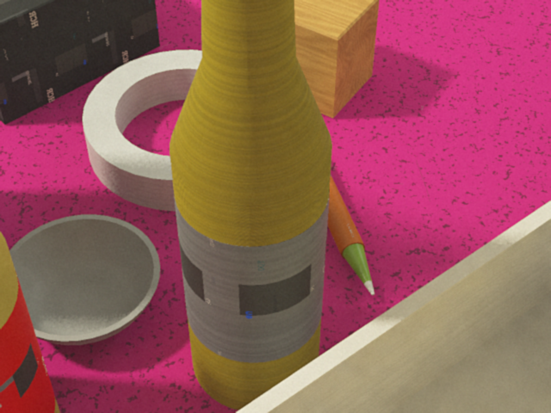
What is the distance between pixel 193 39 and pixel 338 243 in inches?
8.09

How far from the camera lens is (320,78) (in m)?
0.546

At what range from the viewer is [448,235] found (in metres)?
0.499

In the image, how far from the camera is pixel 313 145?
12.91 inches

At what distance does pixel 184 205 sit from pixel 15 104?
25.0 cm

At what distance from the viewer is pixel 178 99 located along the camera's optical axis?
0.574m

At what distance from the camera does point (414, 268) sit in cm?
48.3

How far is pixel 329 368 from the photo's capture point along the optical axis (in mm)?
353

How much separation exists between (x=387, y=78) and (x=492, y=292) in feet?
0.699

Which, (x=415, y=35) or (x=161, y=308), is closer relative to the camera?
(x=161, y=308)

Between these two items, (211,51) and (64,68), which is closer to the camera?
(211,51)

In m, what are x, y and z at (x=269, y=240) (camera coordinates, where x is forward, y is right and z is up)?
(0.340, -0.002, -0.012)

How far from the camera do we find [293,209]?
1.092 ft

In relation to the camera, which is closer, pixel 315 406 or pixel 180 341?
pixel 315 406

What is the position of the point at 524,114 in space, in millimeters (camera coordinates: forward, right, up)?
(566, 151, 56)

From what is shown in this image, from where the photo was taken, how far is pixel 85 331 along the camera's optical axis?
0.450m

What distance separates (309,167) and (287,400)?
0.087 meters
